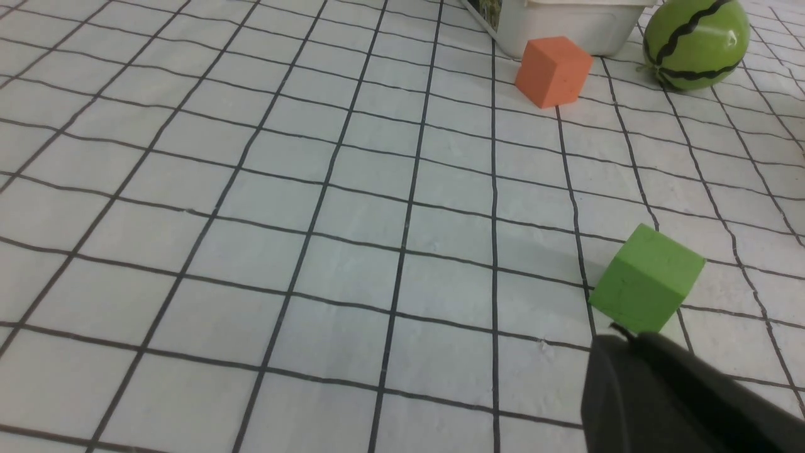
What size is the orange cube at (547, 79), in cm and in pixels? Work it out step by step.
Actual size: about 5.1 cm
Opposite edges: (537, 105), (566, 37)
Apparent size = sqrt((566 - 537)^2 + (105 - 37)^2) = 74 px
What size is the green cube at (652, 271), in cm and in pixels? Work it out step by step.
Actual size: about 4.7 cm
Opposite edges: (621, 325), (671, 240)
Apparent size = sqrt((671 - 621)^2 + (325 - 240)^2) = 99 px
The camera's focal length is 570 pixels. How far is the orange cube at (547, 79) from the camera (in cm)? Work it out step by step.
Distance = focal length * actual size / apparent size = 570 * 5.1 / 74 = 39.3 cm
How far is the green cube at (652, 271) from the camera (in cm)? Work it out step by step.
Distance = focal length * actual size / apparent size = 570 * 4.7 / 99 = 27.1 cm
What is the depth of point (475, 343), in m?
0.251
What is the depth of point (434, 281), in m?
0.272
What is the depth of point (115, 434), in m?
0.198
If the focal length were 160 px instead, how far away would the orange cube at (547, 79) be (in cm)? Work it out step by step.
Distance = focal length * actual size / apparent size = 160 * 5.1 / 74 = 11.0 cm
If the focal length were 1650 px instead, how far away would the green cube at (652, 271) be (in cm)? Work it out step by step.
Distance = focal length * actual size / apparent size = 1650 * 4.7 / 99 = 78.3 cm
